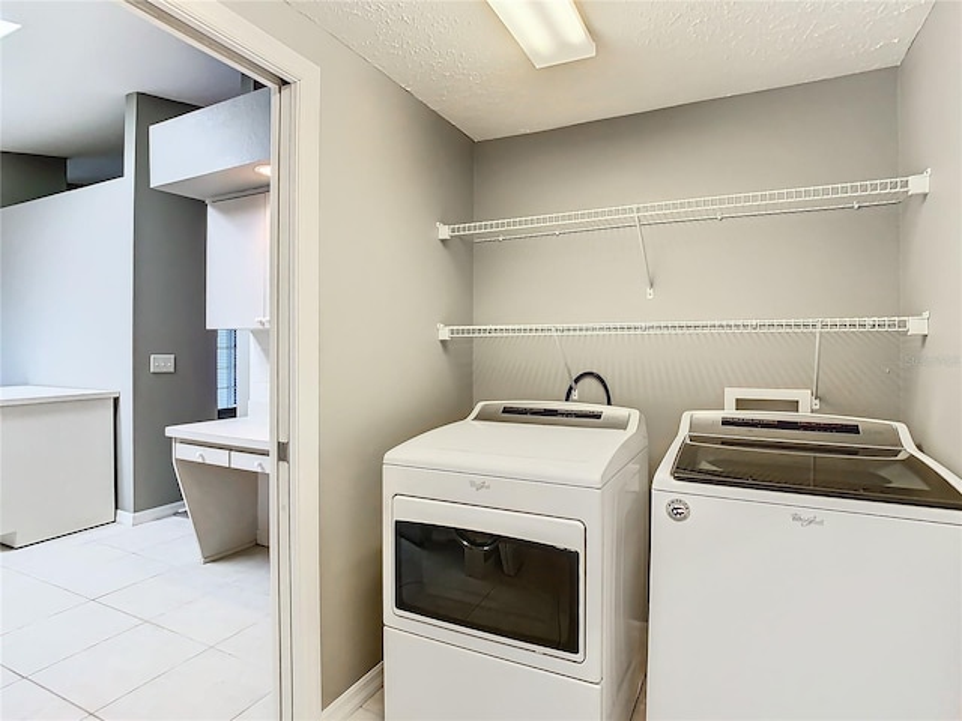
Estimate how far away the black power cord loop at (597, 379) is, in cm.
247.1
